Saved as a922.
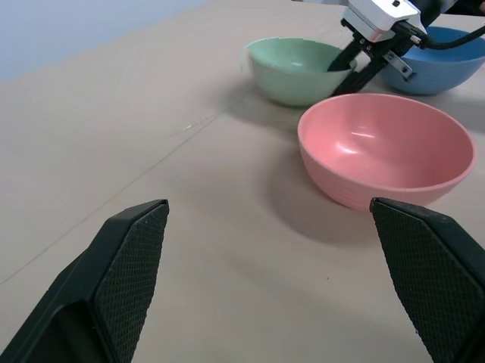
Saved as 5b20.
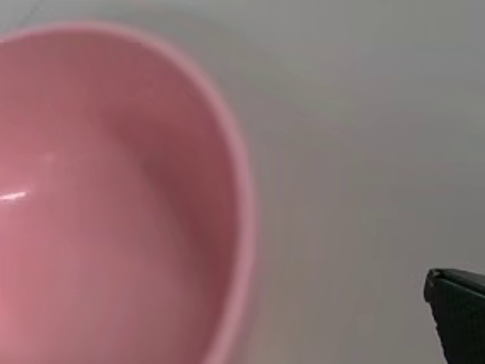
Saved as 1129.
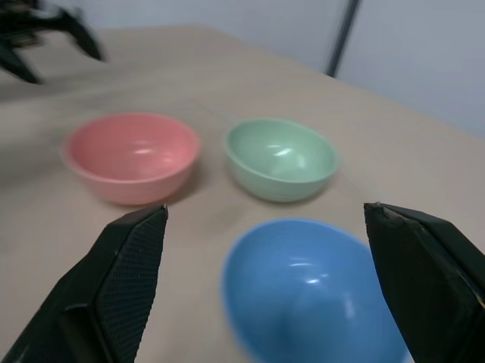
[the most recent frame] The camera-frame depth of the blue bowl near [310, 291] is 24.5 centimeters.
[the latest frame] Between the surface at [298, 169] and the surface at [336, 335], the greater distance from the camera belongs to the surface at [298, 169].
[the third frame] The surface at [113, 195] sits 27.4 centimeters from the camera.
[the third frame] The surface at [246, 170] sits 29.5 centimeters from the camera.
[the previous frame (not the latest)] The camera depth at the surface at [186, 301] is 17.7 centimeters.
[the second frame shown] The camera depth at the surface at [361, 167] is 17.7 centimeters.
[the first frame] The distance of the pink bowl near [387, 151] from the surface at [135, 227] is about 27.5 centimeters.
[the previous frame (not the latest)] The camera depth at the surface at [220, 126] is 16.7 centimeters.
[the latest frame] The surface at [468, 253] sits 6.3 centimeters from the camera.
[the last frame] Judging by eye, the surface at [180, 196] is 31.8 centimeters from the camera.
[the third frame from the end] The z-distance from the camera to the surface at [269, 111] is 36.7 centimeters.
